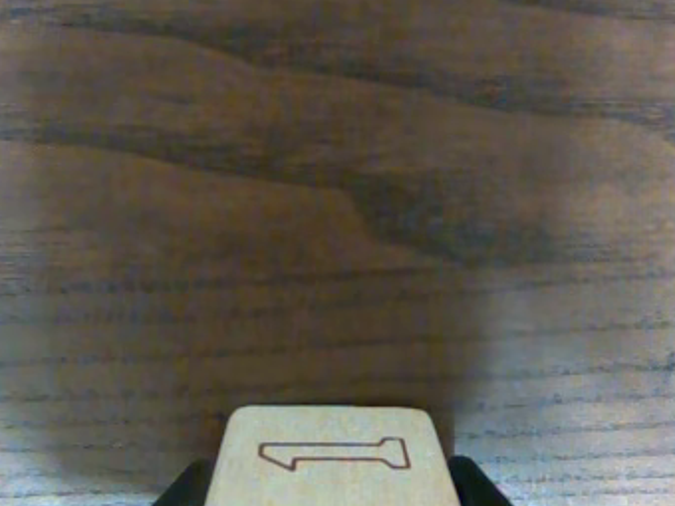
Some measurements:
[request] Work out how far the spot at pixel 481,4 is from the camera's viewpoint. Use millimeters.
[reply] 83 mm
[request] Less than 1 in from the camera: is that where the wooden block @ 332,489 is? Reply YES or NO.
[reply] NO
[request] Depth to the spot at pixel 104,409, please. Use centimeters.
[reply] 9.0 cm
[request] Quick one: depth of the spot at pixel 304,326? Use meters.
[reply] 0.090 m
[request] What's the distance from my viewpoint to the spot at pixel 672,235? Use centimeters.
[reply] 9.3 cm
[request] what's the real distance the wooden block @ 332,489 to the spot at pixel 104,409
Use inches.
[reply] 1.4 in
